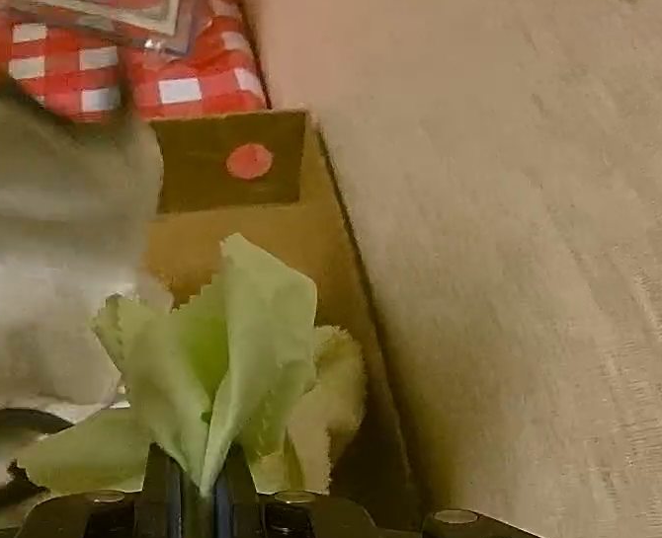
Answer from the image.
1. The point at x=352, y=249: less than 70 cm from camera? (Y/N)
Y
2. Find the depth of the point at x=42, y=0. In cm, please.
53
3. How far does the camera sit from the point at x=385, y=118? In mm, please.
280
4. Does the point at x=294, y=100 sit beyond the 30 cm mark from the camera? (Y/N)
Y
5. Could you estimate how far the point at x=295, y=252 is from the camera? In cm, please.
38
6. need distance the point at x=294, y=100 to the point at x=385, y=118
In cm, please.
16
